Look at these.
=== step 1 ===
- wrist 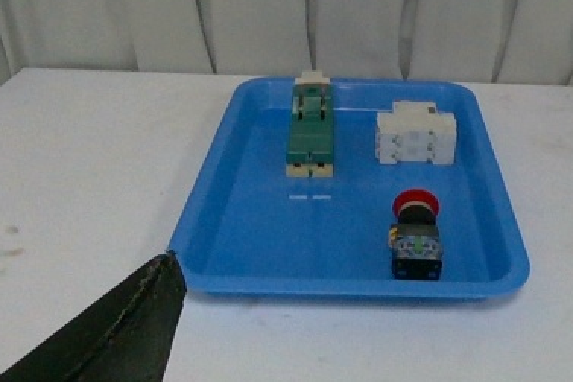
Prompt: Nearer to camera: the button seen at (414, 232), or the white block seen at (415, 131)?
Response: button

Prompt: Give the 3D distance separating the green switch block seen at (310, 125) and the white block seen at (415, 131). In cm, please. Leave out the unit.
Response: 10.1

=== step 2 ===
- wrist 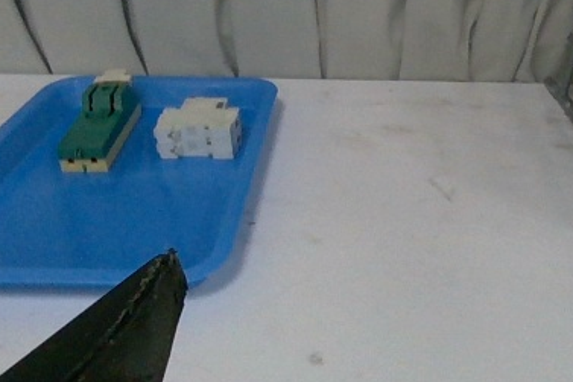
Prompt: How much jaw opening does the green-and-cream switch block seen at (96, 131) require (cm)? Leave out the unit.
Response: 5.3

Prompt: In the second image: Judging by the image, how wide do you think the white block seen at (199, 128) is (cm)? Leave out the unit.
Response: 8.0

